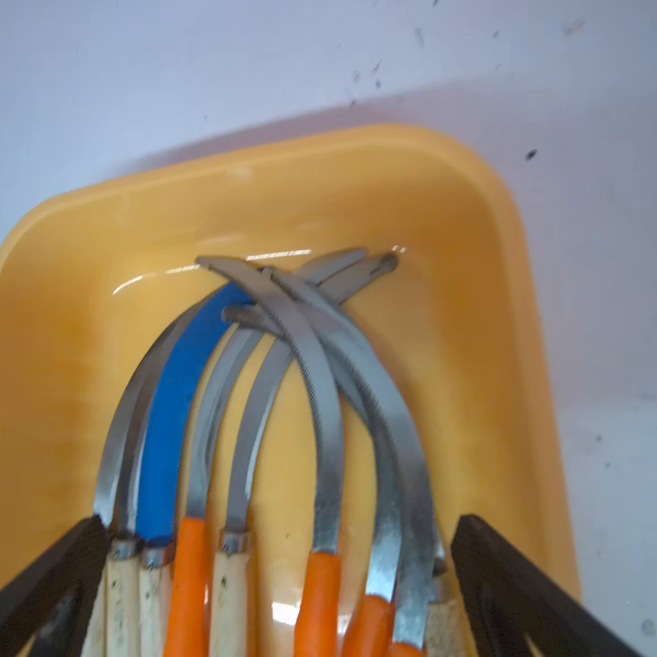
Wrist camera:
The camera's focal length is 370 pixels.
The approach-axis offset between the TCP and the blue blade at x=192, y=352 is 129 mm.
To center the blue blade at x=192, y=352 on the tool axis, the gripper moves 57 mm to the left and 23 mm down.
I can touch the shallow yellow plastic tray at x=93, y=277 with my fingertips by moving 124 mm to the left, 10 mm up and 161 mm forward.
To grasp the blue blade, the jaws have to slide left.
